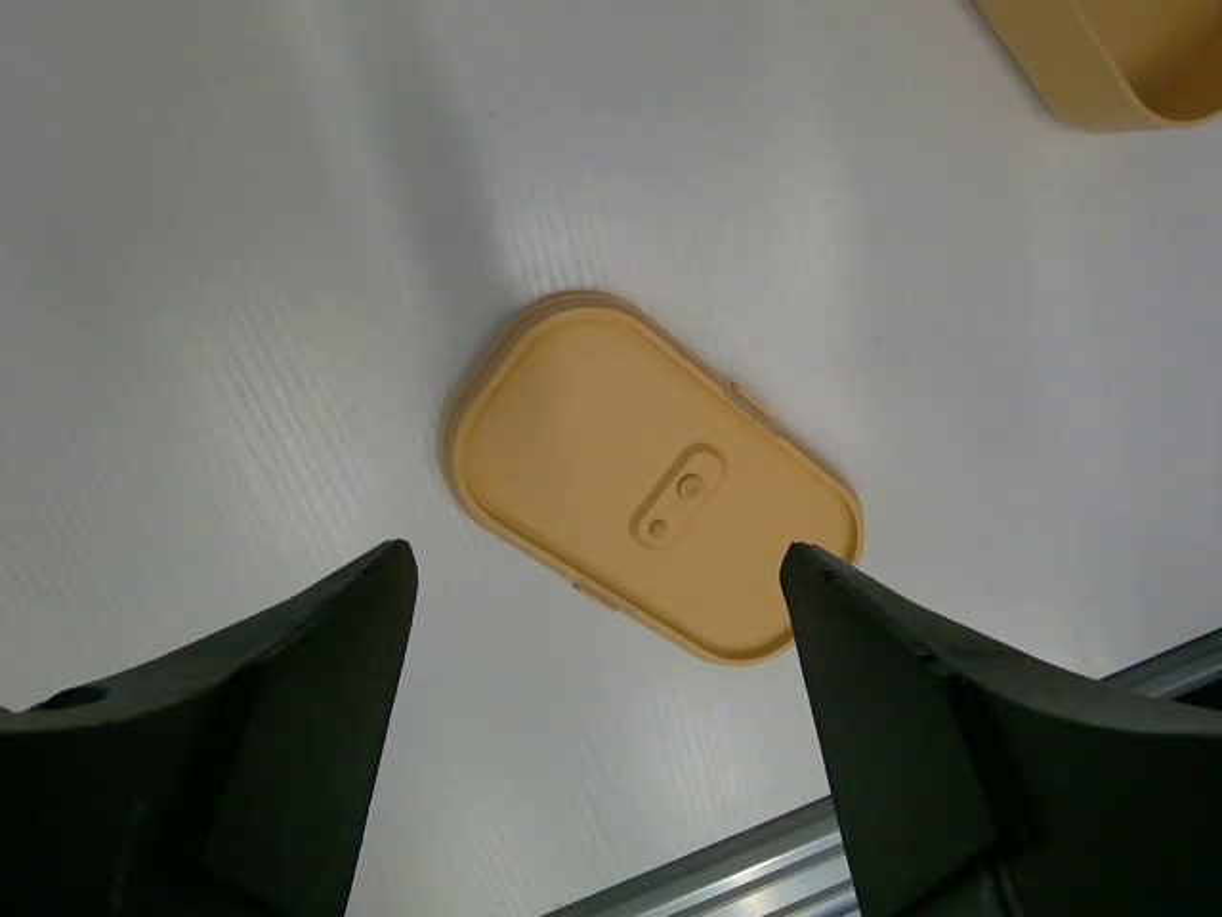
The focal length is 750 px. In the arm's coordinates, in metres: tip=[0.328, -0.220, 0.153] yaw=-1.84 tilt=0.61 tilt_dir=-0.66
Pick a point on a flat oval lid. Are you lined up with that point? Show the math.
Flat oval lid: pixel (650, 497)
Spot straight below the gripper: (515, 410)
Offset right in the image: about 0.052 m
Offset up in the image: about -0.039 m
Image right, in the arm's axes = (cos(yaw), sin(yaw)) = (cos(-1.84), sin(-1.84)) = (-0.266, -0.964)
Image up, in the arm's axes = (-sin(yaw), cos(yaw)) = (0.964, -0.266)
Move = offset right * image right + offset up * image up = 0.052 * (-0.266, -0.964) + (-0.039) * (0.964, -0.266) = (-0.051, -0.040) m
Goal = tip + move = (0.328, -0.220) + (-0.051, -0.040) = (0.277, -0.260) m
Distance to move = sqrt((-0.051)^2 + (-0.040)^2) = 0.065 m
Lined up (within 0.02 m)? 0.065 >= 0.02, so no
